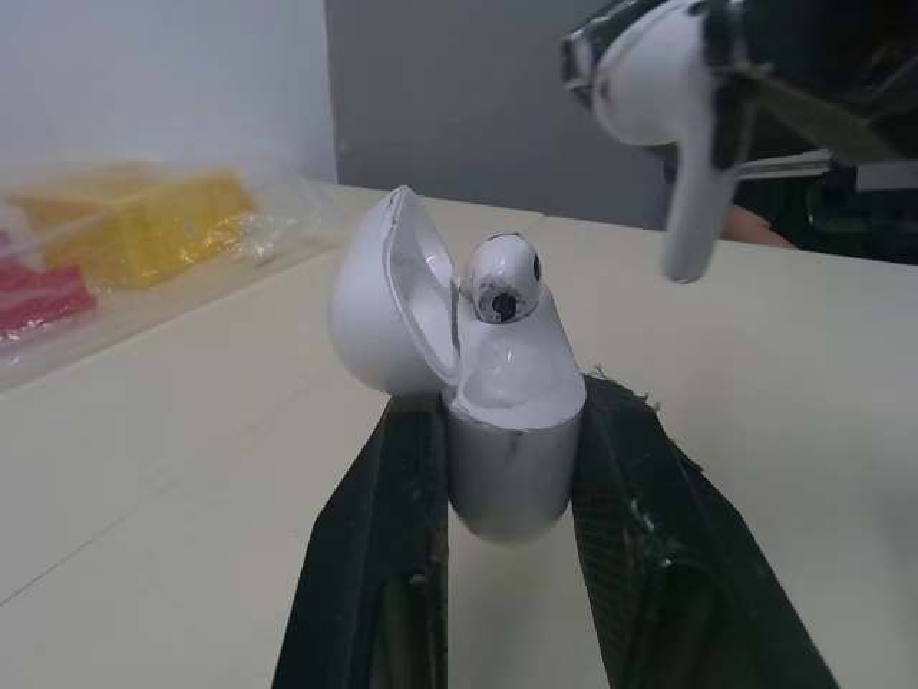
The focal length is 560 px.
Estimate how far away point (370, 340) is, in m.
0.073
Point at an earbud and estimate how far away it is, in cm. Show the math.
Position in the image: (502, 279)
Edge pixels: (484, 242), (521, 318)
Span in the image = √((521 - 484)² + (318 - 242)²) = 85 px
Physical span ≈ 1.3 cm
Depth = focal length × physical span / span in the image = 560 × 1.3 / 85 = 8.6 cm
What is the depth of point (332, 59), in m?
0.819
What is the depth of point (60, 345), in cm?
38.0
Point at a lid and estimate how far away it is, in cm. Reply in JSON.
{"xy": [393, 297], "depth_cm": 7.2}
